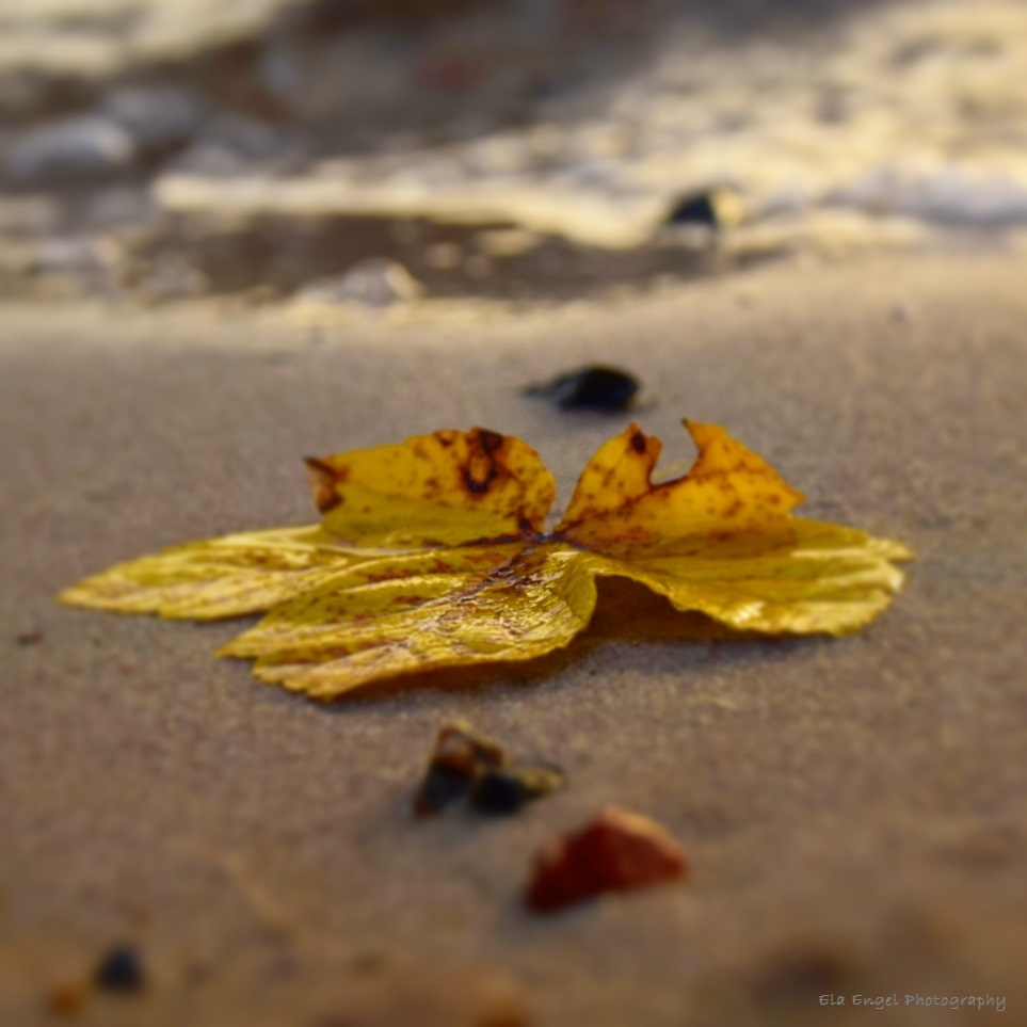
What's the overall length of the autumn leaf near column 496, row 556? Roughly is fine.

10 centimetres

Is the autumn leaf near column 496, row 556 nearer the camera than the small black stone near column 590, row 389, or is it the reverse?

the autumn leaf

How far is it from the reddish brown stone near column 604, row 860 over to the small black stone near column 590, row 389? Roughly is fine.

12 centimetres

